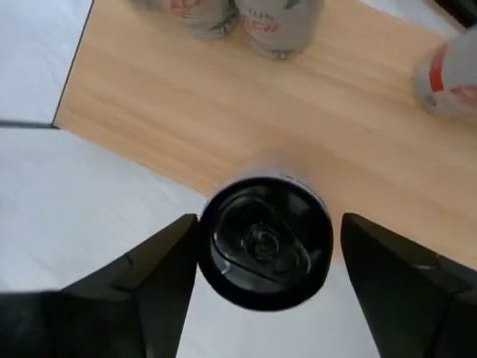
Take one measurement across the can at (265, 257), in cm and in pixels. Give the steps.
Actual span ≈ 5.5 cm
Edge pixels: (265, 169), (265, 310)
Span in pixels = 310 − 169 = 141 px
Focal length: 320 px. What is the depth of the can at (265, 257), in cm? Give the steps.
Distance = focal length × actual span ÷ span in pixels = 320 × 5.5 ÷ 141 = 12.5 cm
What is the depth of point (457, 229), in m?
0.26
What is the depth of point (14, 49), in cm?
33.8
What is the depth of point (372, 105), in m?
0.26
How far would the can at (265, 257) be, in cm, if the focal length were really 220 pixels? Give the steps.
Distance = focal length × actual span ÷ span in pixels = 220 × 5.5 ÷ 141 = 8.6 cm
